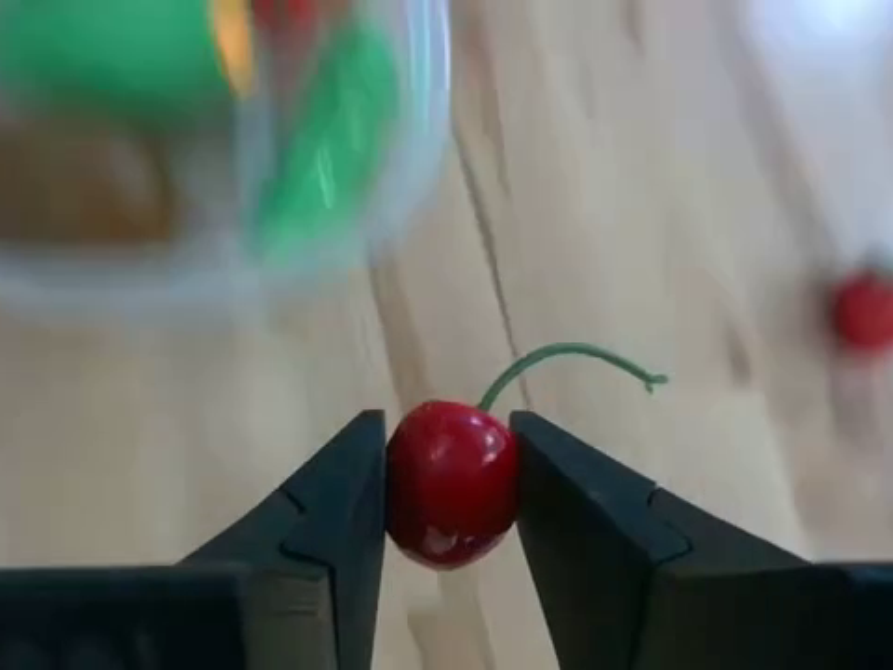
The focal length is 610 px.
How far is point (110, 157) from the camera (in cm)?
17.3
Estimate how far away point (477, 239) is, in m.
0.224
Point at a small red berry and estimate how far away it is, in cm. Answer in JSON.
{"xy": [451, 449], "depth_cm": 9.0}
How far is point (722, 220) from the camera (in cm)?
23.4
